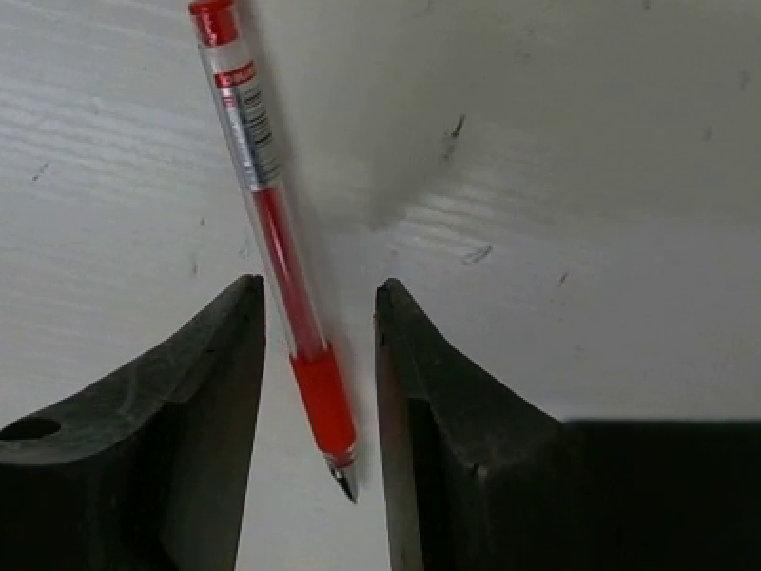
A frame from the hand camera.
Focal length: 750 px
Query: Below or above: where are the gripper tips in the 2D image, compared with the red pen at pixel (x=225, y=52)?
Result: Below
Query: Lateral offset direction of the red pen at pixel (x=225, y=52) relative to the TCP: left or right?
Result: Left
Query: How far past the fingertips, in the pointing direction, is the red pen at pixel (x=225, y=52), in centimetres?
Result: ~2.6 centimetres
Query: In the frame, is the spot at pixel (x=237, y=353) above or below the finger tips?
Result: Below
